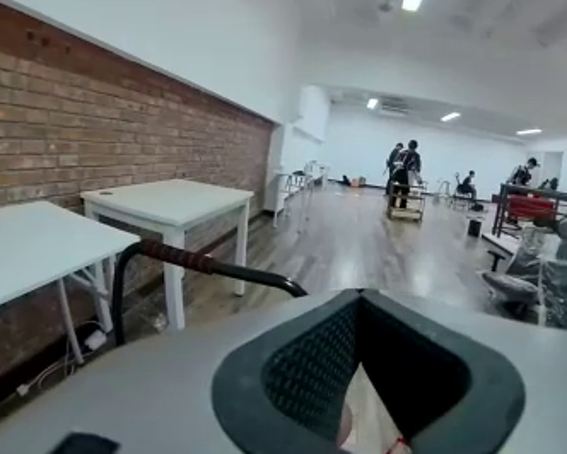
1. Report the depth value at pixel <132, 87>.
125.2 centimetres
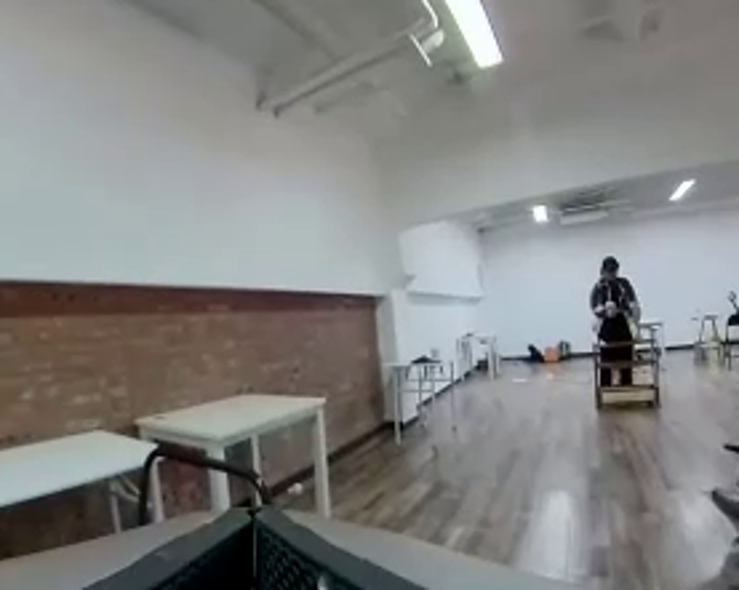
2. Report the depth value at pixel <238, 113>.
246.4 centimetres
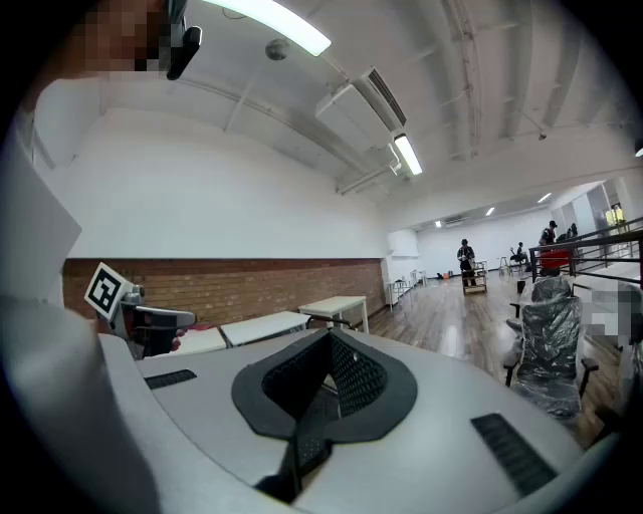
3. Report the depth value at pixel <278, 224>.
183.7 centimetres
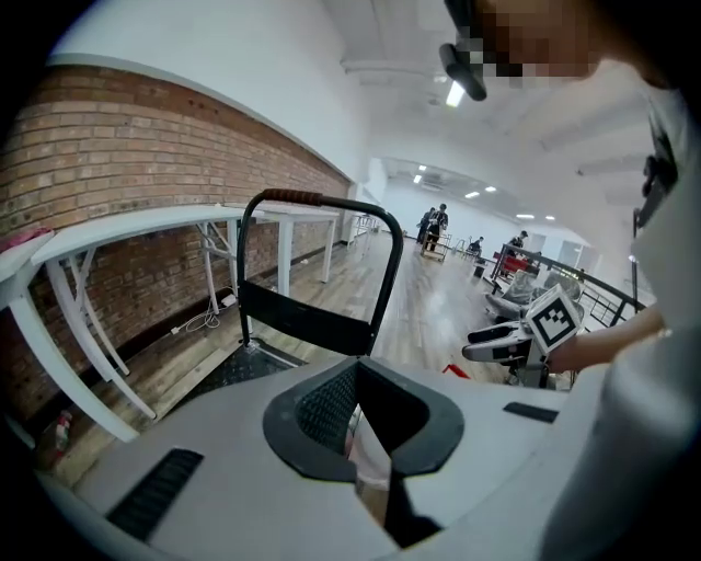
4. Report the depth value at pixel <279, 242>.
93.1 centimetres
